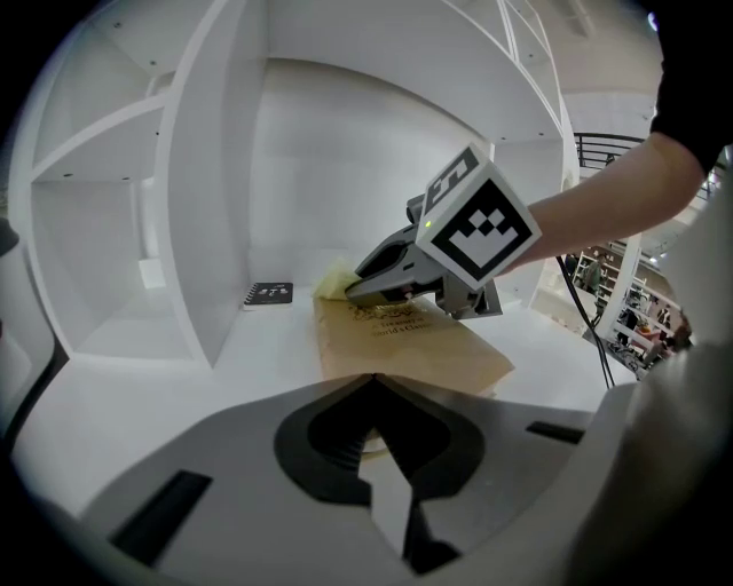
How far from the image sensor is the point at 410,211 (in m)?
0.154

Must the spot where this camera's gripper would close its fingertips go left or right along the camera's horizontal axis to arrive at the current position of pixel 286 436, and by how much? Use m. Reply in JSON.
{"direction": "left", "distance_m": 0.035}

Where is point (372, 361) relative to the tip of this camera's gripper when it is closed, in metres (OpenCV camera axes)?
(-0.005, 0.005, 0.030)

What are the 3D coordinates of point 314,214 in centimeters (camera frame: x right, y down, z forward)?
(-11.9, -17.1, 35.1)

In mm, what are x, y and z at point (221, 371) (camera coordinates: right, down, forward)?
(-155, 83, 140)

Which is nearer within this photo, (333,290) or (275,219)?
(333,290)

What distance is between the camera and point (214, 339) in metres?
0.154

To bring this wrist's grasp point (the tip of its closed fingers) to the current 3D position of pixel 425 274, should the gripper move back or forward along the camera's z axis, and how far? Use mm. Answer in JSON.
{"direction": "forward", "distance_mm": 27}

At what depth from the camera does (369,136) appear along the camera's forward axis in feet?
1.041

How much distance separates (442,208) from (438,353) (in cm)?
11.9

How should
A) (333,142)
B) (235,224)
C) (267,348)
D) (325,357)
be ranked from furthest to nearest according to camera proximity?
1. (333,142)
2. (235,224)
3. (267,348)
4. (325,357)

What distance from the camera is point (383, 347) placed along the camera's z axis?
15.3cm

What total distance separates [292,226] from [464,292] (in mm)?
353

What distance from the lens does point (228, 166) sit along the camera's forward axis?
0.165 metres

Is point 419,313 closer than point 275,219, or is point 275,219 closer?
point 419,313

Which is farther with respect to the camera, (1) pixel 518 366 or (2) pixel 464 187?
(1) pixel 518 366

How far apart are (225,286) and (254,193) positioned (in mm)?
222

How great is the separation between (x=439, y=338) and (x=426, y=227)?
0.357ft

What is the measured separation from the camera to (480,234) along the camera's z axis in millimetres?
93

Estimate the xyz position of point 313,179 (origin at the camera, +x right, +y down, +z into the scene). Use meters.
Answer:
(-0.118, -0.242, 0.320)

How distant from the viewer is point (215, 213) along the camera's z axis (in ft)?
0.513

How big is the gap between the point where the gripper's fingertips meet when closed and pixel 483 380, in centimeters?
9.4

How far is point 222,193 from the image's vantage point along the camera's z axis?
0.544 feet

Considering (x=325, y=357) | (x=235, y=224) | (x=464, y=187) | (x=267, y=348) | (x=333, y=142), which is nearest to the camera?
(x=464, y=187)

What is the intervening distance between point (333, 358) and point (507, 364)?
6.58 inches

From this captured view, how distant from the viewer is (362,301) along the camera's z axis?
202 millimetres

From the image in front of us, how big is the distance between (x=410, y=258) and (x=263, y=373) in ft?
0.620
